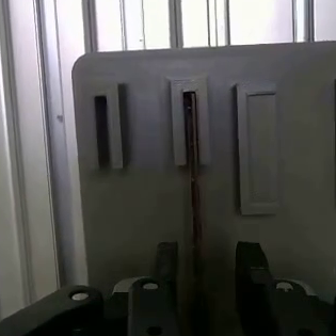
camera-to-spot at pixel x=56, y=89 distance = 20.0 centimetres
more distant: the ram at x=194, y=165 or the spot at pixel x=303, y=316 = the ram at x=194, y=165
the plate at x=301, y=234 distance to camera = 19.9 centimetres
the narrow raised block at x=176, y=129 camera range = 18.3 centimetres
Distance (the ram at x=194, y=165, the narrow raised block at x=176, y=129) = 1.8 centimetres
distance the plate at x=301, y=234 to the spot at pixel x=97, y=118 = 10.8 centimetres
the spot at pixel x=225, y=216 distance from the spot at pixel x=303, y=316 = 10.1 centimetres
